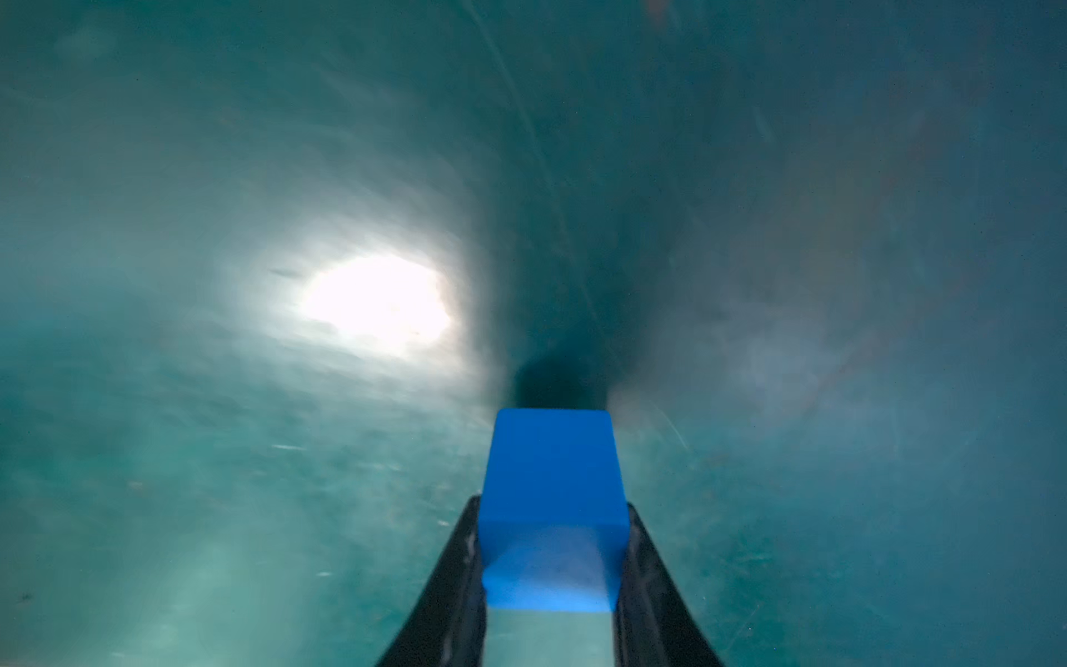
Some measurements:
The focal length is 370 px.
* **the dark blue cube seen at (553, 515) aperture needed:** 1.1 inches
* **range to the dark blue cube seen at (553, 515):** 2.7 inches
